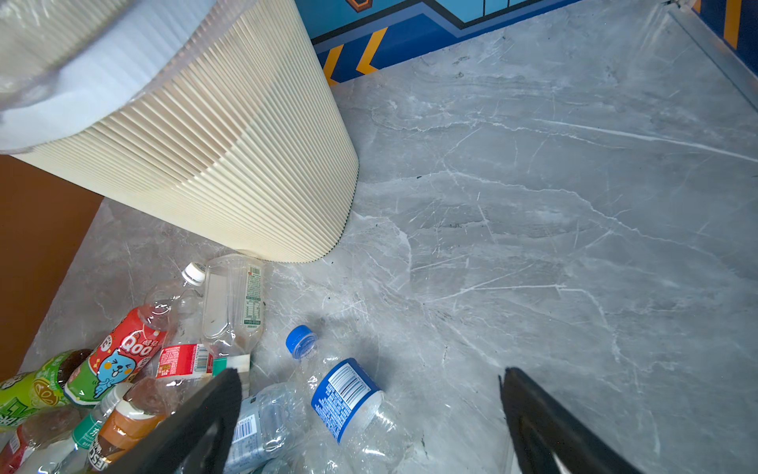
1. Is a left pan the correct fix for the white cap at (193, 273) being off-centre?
Yes.
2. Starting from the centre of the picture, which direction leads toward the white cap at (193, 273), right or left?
Left.
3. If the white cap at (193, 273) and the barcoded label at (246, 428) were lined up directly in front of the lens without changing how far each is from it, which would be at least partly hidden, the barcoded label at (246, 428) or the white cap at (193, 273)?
The white cap.
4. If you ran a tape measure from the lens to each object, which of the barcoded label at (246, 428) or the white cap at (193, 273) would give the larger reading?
The white cap.
